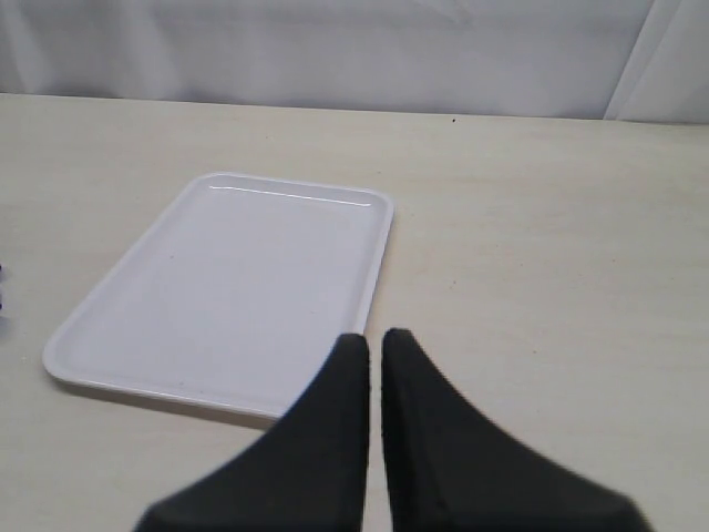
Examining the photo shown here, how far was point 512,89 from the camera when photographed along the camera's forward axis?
66.3 centimetres

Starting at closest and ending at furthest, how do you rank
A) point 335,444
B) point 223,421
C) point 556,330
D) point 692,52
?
point 335,444 < point 223,421 < point 556,330 < point 692,52

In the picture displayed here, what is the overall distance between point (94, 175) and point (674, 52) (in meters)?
0.639

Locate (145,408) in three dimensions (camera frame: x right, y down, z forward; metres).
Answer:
(-0.120, 0.095, 0.318)

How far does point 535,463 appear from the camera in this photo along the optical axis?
0.066 metres

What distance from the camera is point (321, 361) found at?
0.343 meters

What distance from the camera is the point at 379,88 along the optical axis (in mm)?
669

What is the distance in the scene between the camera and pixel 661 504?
290 millimetres

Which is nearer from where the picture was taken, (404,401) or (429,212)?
(404,401)

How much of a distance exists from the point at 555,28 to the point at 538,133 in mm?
117

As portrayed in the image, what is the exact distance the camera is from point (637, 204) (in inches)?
20.72

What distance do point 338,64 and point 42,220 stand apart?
0.365 meters

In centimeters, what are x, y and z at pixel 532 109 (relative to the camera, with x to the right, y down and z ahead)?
(22.1, -16.6, 67.7)

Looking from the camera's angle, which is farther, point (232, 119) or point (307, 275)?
point (232, 119)

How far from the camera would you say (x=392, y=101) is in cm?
67.7

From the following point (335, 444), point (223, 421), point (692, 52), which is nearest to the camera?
point (335, 444)

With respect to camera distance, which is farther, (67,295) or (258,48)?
(258,48)

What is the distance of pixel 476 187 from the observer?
1.775 feet

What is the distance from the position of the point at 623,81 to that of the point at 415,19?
25.7 cm

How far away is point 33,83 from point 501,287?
2.029 feet

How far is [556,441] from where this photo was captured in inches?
12.41

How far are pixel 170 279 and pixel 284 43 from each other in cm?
35.7

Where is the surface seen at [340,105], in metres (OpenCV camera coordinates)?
(-0.016, -0.173, 0.686)
